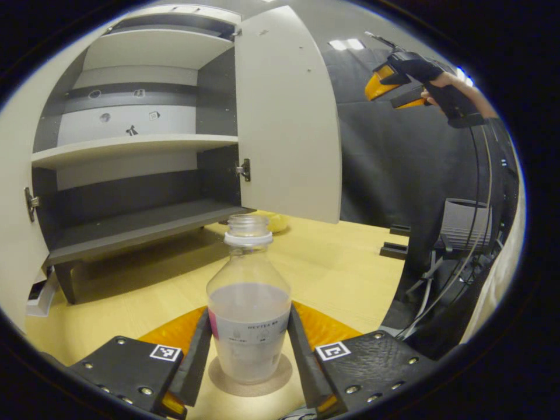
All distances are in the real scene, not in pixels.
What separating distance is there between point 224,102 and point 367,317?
27.62 inches

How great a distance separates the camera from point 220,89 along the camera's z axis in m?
0.46

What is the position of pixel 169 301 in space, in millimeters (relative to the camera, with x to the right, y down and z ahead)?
(-204, 206, 273)

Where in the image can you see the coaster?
[251, 389]

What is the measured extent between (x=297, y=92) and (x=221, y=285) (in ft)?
1.31

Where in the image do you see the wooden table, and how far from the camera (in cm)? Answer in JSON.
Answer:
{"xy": [336, 275], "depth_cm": 39.1}

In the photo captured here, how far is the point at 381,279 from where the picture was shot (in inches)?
14.05

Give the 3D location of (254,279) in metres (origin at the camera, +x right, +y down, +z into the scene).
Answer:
(-0.014, 0.048, 0.105)

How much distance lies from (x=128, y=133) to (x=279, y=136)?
49.6 cm

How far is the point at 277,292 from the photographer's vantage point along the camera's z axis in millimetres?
107

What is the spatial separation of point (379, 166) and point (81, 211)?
1.40 metres

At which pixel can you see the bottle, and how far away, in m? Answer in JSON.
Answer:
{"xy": [248, 303], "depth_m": 0.096}

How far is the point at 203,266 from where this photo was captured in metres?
0.42

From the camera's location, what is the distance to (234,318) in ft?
0.30

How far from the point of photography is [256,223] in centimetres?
11.3

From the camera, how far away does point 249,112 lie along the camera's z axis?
0.41 m

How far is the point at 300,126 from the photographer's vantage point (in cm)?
33.9

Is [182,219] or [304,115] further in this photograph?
[182,219]

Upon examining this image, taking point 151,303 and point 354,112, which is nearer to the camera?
point 151,303

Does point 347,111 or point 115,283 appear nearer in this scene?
point 115,283
